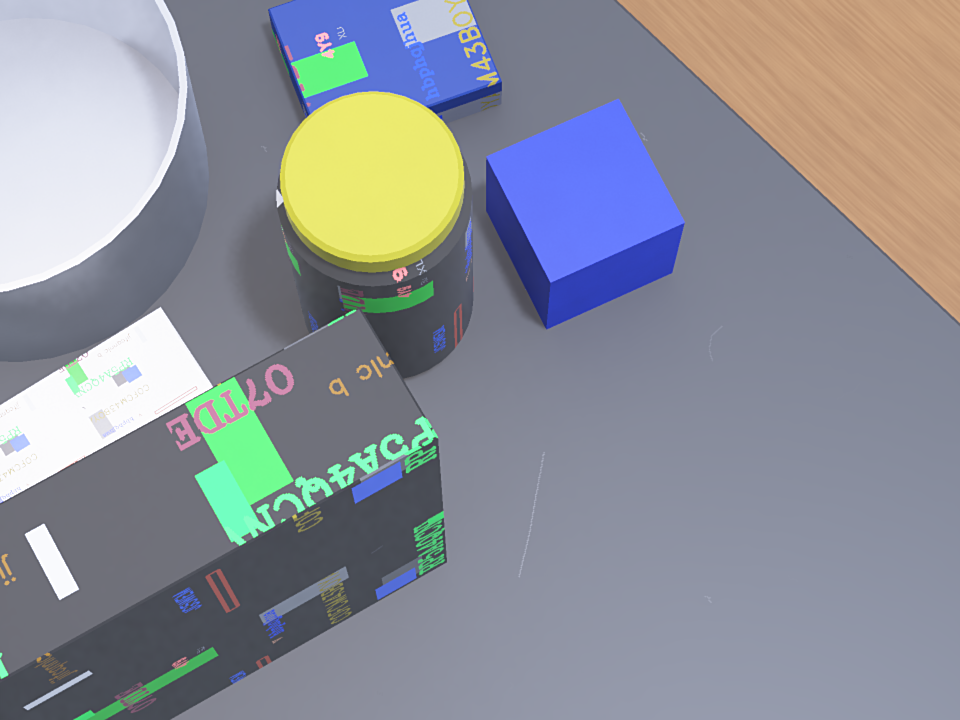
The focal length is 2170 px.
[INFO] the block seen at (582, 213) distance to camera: 889 millimetres.
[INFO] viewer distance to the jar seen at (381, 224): 796 millimetres.
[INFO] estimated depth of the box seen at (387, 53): 950 millimetres.
